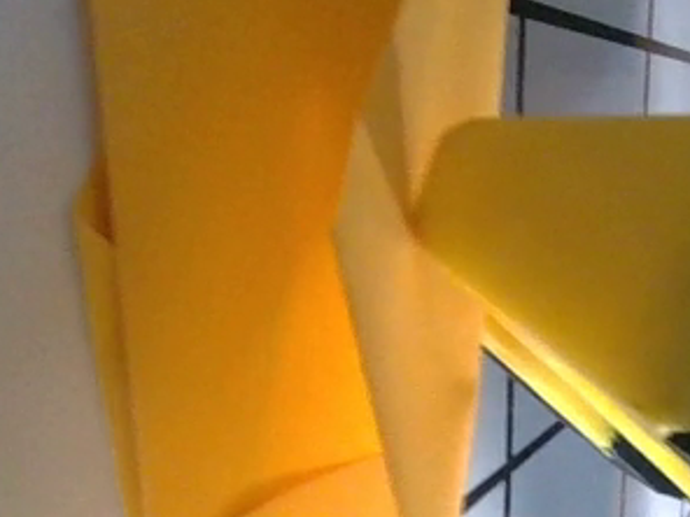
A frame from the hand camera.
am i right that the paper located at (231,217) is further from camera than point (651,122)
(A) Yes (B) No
(A) Yes
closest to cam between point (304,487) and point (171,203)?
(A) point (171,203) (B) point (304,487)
(A) point (171,203)
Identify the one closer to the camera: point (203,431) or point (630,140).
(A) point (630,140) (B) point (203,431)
(A) point (630,140)
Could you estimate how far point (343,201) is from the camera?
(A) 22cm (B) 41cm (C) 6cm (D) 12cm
(D) 12cm
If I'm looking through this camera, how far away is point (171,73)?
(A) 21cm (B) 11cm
(B) 11cm
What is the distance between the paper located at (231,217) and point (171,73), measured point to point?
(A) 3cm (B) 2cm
(B) 2cm
